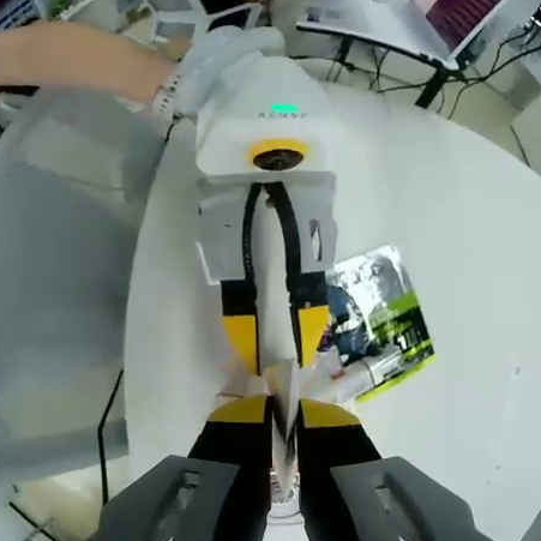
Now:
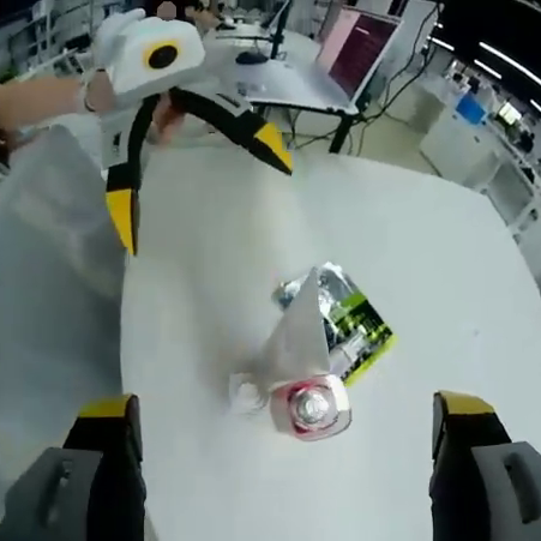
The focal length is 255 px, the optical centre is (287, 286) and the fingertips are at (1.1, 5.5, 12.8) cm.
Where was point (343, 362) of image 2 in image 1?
[366, 383]
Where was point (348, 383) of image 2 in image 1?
[364, 400]
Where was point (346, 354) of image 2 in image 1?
[371, 374]
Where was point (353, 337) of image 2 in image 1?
[387, 355]
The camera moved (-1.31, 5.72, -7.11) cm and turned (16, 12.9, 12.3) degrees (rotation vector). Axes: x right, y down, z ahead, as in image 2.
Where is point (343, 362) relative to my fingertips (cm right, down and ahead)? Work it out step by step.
Match in image 1: (366, 383)
Lens distortion: noticeable, but triangulation still works here
With the camera's turn undone = (366, 383) rotated by (-16, -12.9, -12.3) degrees = (342, 452)
Shift in y = 452 − 362 = 90 px
Pixels from centre = 452 − 286 = 166 px
Depth = (focal length × move down − pixels from centre × move ahead) / shift = (255 × 5.72 − 166 × (-7.11)) / 90 = (1458.6 − (-1180.26)) / 90 = 2638.86 / 90 = 29.3 cm
Right of the camera ≈ 6.8 cm
Down from the camera ≈ 9.2 cm
Offset = (right, down, depth) − fingertips = (6.8, 9.2, 29.3) − (1.1, 5.5, 12.8) = (5.7, 3.7, 16.5) cm
Would the fingertips close on that exact spot? no
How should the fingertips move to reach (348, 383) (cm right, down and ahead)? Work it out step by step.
Match in image 1: (364, 400)
Lens distortion: noticeable, but triangulation still works here
With the camera's turn undone = (364, 400) rotated by (-16, -12.9, -12.3) degrees = (345, 473)
Shift in y = 473 − 383 = 90 px
Pixels from centre = 473 − 286 = 187 px
Depth = (focal length × move down − pixels from centre × move ahead) / shift = (255 × 5.72 − 187 × (-7.11)) / 90 = (1458.6 − (-1329.57)) / 90 = 2788.17 / 90 = 31.0 cm
Right of the camera ≈ 8.0 cm
Down from the camera ≈ 12.6 cm
Offset = (right, down, depth) − fingertips = (8.0, 12.6, 31.0) − (1.1, 5.5, 12.8) = (6.9, 7.1, 18.2) cm
Would the fingertips close on that exact spot? no
